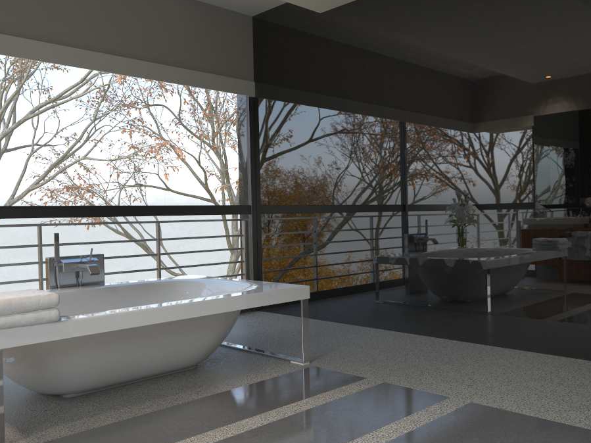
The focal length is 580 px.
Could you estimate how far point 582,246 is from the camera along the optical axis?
12.1ft

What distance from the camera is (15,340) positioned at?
2.52m

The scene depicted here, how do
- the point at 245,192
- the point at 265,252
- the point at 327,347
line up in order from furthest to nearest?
the point at 245,192 > the point at 265,252 > the point at 327,347

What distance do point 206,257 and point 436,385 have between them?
4621mm

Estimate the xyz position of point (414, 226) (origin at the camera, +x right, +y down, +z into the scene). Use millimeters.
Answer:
(937, 39, 4581)

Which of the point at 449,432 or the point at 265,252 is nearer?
the point at 449,432

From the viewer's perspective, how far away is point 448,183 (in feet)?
14.3

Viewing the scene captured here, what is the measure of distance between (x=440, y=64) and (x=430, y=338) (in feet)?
6.83

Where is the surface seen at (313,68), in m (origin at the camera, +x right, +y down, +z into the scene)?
(0.16, -1.40, 5.33)

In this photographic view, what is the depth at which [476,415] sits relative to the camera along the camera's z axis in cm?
273

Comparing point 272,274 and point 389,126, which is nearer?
point 389,126

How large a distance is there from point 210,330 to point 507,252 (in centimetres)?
210

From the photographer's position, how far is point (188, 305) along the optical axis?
313 cm

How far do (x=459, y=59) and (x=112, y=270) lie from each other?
419cm

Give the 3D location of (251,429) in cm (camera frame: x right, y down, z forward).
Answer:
(-20, 94, 262)

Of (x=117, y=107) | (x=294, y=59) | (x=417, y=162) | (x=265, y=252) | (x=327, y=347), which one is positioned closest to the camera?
(x=327, y=347)

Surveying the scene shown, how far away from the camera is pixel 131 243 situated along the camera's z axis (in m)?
6.54

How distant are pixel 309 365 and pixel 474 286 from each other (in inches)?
54.4

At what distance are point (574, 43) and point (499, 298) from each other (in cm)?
175

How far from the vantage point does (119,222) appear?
7.89 m

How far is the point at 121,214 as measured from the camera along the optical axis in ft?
16.2

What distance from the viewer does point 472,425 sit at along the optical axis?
2.60 m

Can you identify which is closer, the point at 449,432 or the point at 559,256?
the point at 449,432
